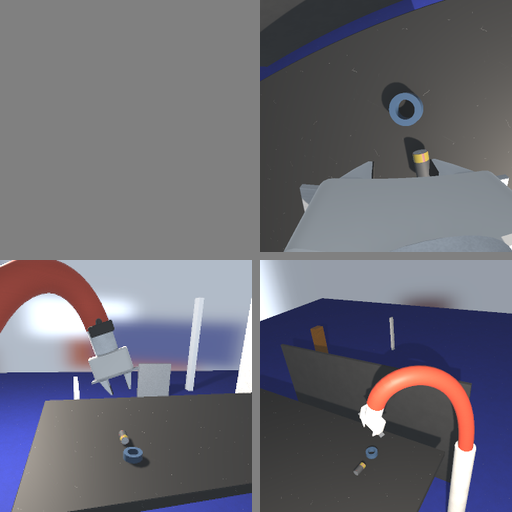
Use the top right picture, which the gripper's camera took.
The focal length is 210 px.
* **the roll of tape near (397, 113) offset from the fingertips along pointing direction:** 180 mm
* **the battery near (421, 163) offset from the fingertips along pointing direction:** 151 mm
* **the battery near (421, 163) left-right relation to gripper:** right
